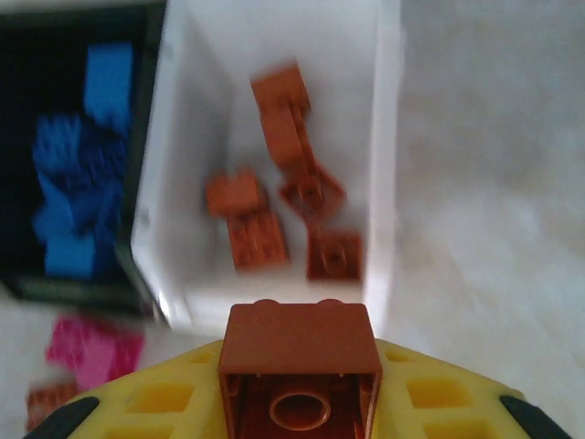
> Please compare the surface at (90, 262) and the brown lego near (299, 342) and say which is nearer to the camera.
the brown lego near (299, 342)
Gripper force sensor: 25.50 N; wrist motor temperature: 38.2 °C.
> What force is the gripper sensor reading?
25.50 N
> Can you tell how far the surface at (73, 116) is from the camera (centimetres)?
about 25.8 cm
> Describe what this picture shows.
A yellow gripper holds a toy brick in front of two open containers of similar bricks, with a few more bricks lying on a pale surface.
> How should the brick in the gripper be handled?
Keep a steady, gentle grip on its sides so it doesn't slip out.
> From the surface at (73, 116), how far is the brown lego near (299, 342) (centimetres)?
about 26.3 cm
